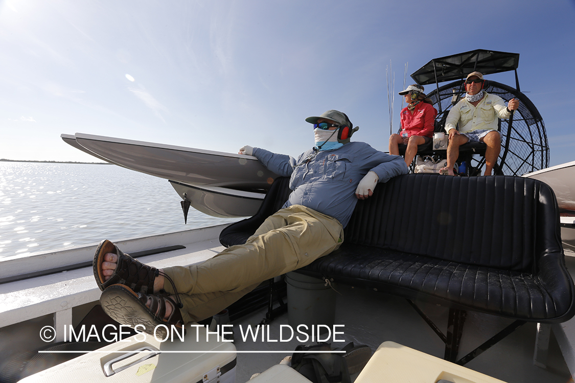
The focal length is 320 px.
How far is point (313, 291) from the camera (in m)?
1.420
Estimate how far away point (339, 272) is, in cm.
126.3
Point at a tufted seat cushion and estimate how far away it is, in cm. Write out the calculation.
Location: (451, 281)
Opposite edges: (299, 270), (571, 302)
Size in pixels = √((571 - 299)² + (302 - 270)²) = 274 px
True size ≈ 97.6 cm
Depth = focal length · true size / size in pixels = 320 · 97.6 / 274 = 114.0 cm
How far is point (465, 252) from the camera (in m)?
1.381
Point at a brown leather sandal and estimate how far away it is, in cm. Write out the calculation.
Location: (141, 313)
Opposite edges: (100, 296), (183, 326)
Size in pixels = √((183 - 100)² + (326 - 296)²) = 88 px
True size ≈ 25.3 cm
Depth = focal length · true size / size in pixels = 320 · 25.3 / 88 = 92.0 cm
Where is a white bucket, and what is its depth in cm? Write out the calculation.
Location: (309, 302)
Opposite edges: (291, 271), (326, 331)
Size in pixels = √((326 - 291)² + (331 - 271)²) = 69 px
True size ≈ 31.5 cm
Depth = focal length · true size / size in pixels = 320 · 31.5 / 69 = 146.1 cm
